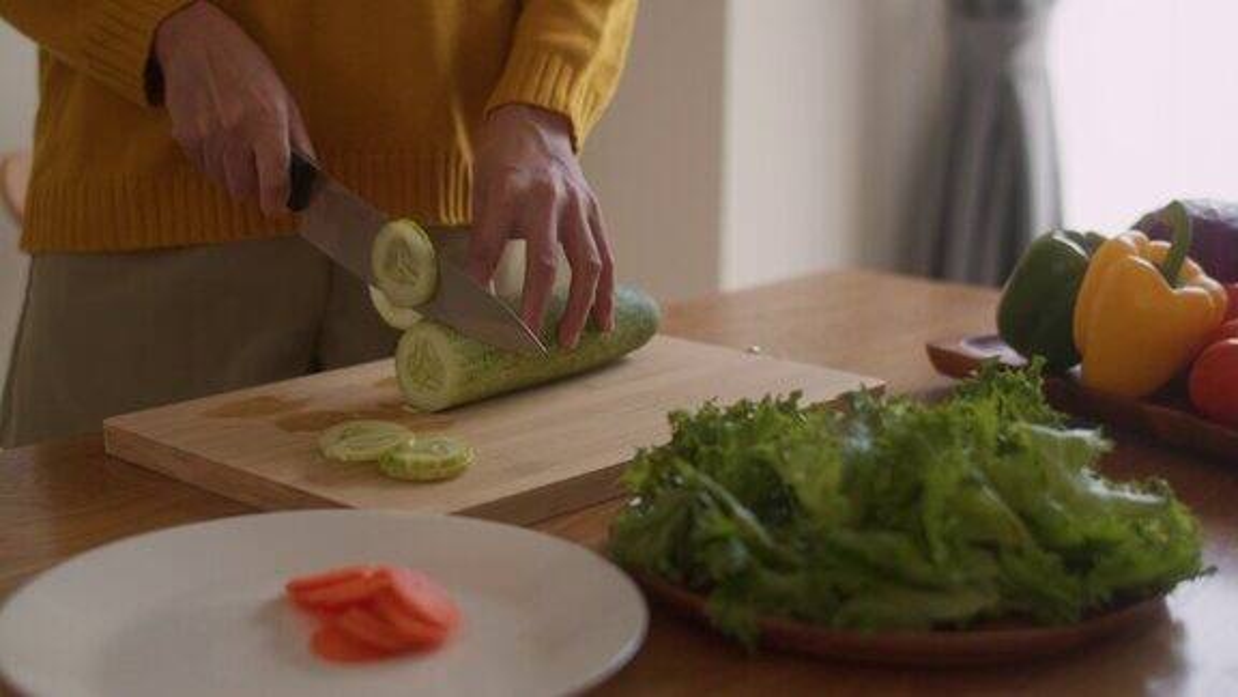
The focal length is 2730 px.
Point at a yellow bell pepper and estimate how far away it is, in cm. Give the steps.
Pixel: (1144, 310)
Opposite edges: (1110, 390), (1185, 211)
Size in pixels = √((1185 − 1110)² + (390 − 211)²) = 194 px
True size ≈ 11.6 cm
Depth = focal length × true size / size in pixels = 2730 × 11.6 / 194 = 163.2 cm
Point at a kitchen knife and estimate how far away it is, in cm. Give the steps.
Pixel: (355, 244)
Opposite edges: (289, 175), (544, 351)
Size in pixels = √((544 − 289)² + (351 − 175)²) = 310 px
True size ≈ 18.6 cm
Depth = focal length × true size / size in pixels = 2730 × 18.6 / 310 = 163.8 cm
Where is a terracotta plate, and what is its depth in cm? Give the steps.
Pixel: (927, 644)
Opposite edges: (643, 588), (1163, 618)
Size in pixels = √((1163 − 643)² + (618 − 588)²) = 521 px
True size ≈ 24.0 cm
Depth = focal length × true size / size in pixels = 2730 × 24.0 / 521 = 125.8 cm
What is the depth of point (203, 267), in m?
1.794
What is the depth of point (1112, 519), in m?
1.271
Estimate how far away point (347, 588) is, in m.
1.257
